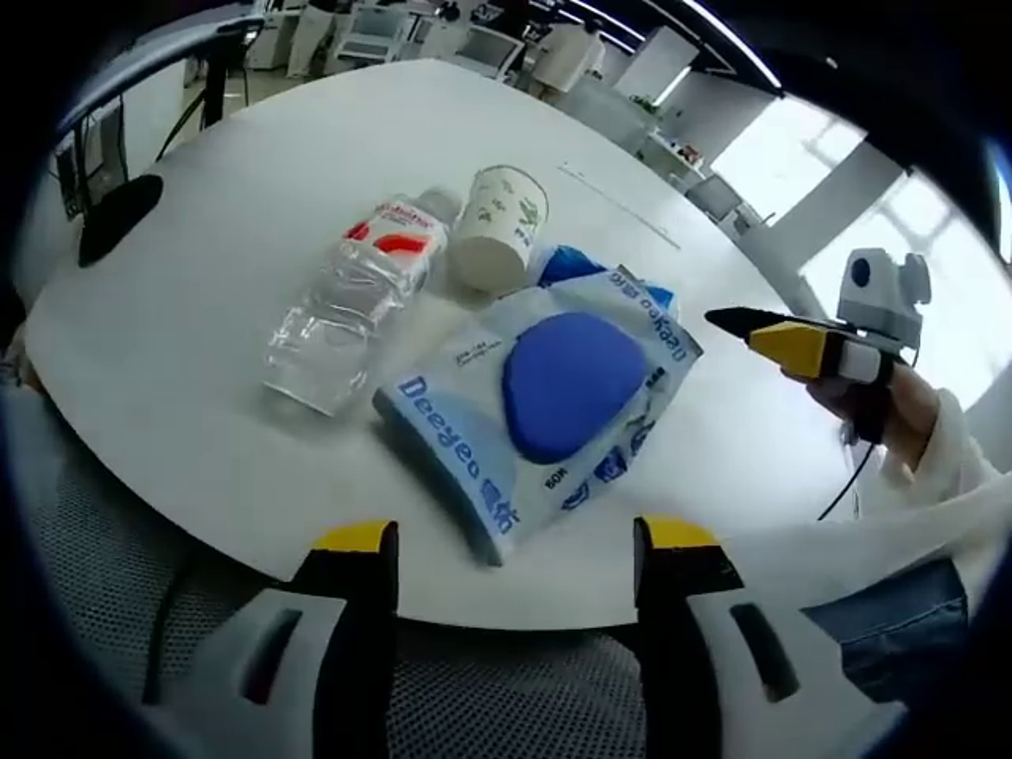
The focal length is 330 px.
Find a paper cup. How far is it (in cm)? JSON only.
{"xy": [503, 217], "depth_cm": 20.2}
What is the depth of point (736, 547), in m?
0.245
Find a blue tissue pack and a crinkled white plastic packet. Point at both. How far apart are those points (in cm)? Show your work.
Blue tissue pack: at (525, 435), depth: about 17.3 cm
Crinkled white plastic packet: at (445, 404), depth: about 16.6 cm
Gap in the image plane: about 4.4 cm
Depth gap = 17.3 - 16.6 = 0.7 cm
Straight-line distance = sqrt(gap in the image plane^2 + depth gap^2) = sqrt(4.4^2 + 0.7^2) = 4.5 cm
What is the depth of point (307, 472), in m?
0.132
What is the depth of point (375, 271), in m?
0.140
